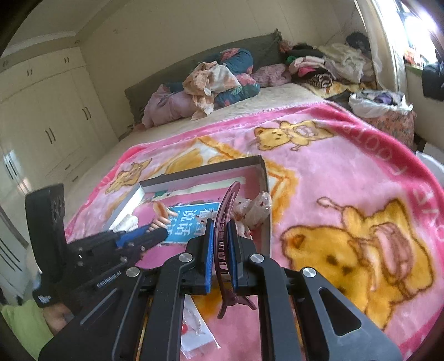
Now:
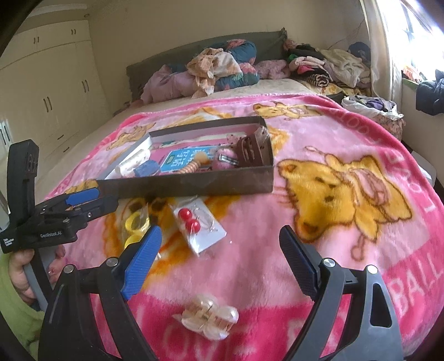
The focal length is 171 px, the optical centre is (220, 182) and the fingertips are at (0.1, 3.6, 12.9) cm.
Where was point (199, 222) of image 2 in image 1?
[187, 324]
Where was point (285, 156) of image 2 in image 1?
[292, 220]
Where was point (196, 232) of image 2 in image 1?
[183, 333]
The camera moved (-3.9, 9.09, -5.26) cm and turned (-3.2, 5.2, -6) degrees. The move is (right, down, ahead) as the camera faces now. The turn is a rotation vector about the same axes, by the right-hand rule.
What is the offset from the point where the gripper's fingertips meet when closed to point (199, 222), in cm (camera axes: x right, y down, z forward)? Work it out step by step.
Match in image 1: (187, 324)
Lens distortion: too large to triangulate
Estimated depth ≈ 19.0 cm
Right of the camera ≈ -2.4 cm
Down from the camera ≈ 4.6 cm
Offset = (right, down, depth) - fingertips = (-2.4, 4.6, 19.0) - (0.1, 3.6, 12.9) = (-2.5, 1.0, 6.1) cm
Is that point where the fingertips would close? no
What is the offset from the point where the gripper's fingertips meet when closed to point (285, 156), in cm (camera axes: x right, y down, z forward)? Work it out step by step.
Match in image 1: (292, 220)
Lens distortion: too large to triangulate
Estimated depth ≈ 27.2 cm
Right of the camera ≈ 11.1 cm
Down from the camera ≈ -4.4 cm
Offset = (right, down, depth) - fingertips = (11.1, -4.4, 27.2) - (0.1, 3.6, 12.9) = (11.0, -8.0, 14.3) cm
Is that point where the fingertips would close? no
